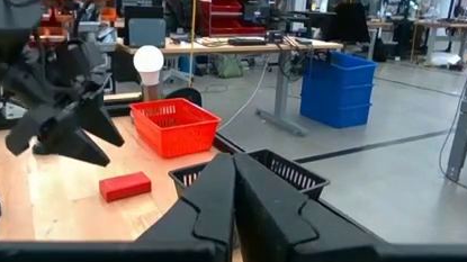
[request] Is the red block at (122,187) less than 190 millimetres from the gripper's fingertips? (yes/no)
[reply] No.
